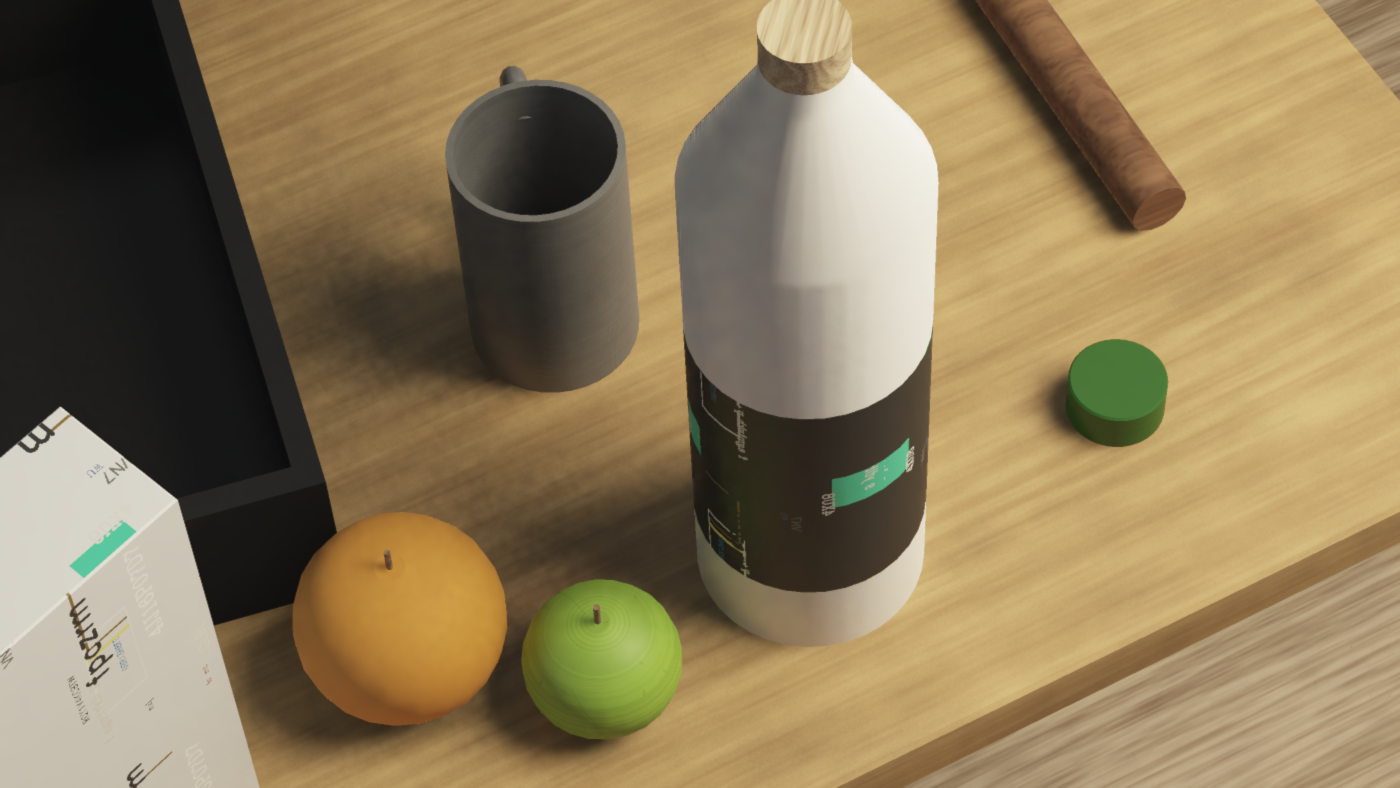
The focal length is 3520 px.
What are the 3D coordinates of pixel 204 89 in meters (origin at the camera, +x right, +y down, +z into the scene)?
(-0.198, -0.122, 1.410)

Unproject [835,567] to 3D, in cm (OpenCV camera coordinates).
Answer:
(5.0, 6.4, 129.6)

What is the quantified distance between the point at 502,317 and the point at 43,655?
29.6cm

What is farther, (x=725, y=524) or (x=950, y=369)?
(x=950, y=369)

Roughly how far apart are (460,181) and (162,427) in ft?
0.56

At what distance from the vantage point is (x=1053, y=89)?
146.7cm

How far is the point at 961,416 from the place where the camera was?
1.40 metres

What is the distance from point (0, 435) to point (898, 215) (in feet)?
1.42

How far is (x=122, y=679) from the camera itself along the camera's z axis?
3.898 ft

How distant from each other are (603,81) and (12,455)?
0.42 metres

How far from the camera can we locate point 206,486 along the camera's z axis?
4.555 feet

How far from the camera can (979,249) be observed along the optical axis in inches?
56.91

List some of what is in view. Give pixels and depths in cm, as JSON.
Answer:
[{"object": "bottle", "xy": [808, 336], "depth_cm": 117.3}, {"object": "cylinder", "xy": [1116, 392], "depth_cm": 137.9}]

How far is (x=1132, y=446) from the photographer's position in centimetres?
138.9

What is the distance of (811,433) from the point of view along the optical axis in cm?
122.1

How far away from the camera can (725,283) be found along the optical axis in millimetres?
1165

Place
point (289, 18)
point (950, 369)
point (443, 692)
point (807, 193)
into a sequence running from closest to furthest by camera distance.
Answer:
1. point (807, 193)
2. point (443, 692)
3. point (950, 369)
4. point (289, 18)

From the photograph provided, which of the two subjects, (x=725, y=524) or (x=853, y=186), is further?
(x=725, y=524)
